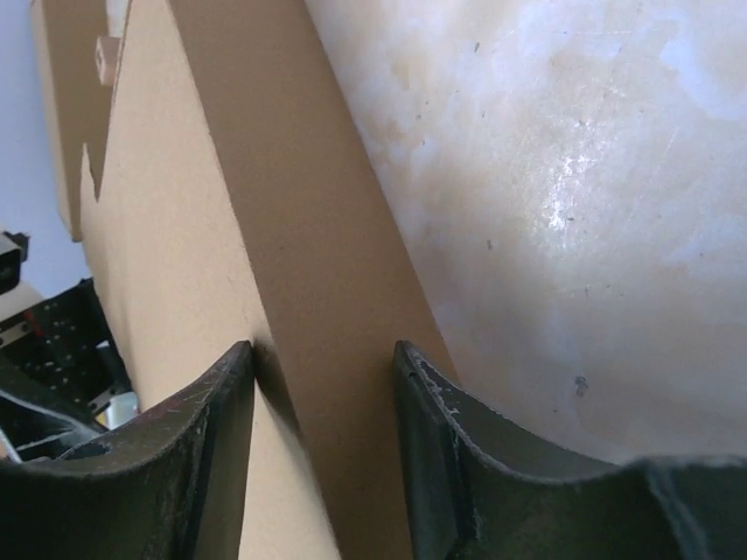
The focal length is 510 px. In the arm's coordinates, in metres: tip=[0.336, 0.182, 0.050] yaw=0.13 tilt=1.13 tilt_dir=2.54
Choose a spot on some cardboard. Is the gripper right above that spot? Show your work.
Cardboard: pixel (244, 245)
Spot straight below the gripper: (430, 330)
Gap right in the image ≈ -0.014 m
Gap up in the image ≈ 0.031 m
Image right, in the arm's axes = (cos(yaw), sin(yaw)) = (cos(0.13), sin(0.13)) = (0.992, 0.130)
Image up, in the arm's axes = (-sin(yaw), cos(yaw)) = (-0.130, 0.992)
Move = gap right * image right + gap up * image up = -0.014 * (0.992, 0.130) + 0.031 * (-0.130, 0.992) = (-0.018, 0.029) m
Goal = tip + move = (0.336, 0.182) + (-0.018, 0.029) = (0.318, 0.211) m
Distance to move = sqrt((-0.018)^2 + 0.029^2) = 0.034 m
Lined up (within 0.02 m)? 0.034 >= 0.02, so no
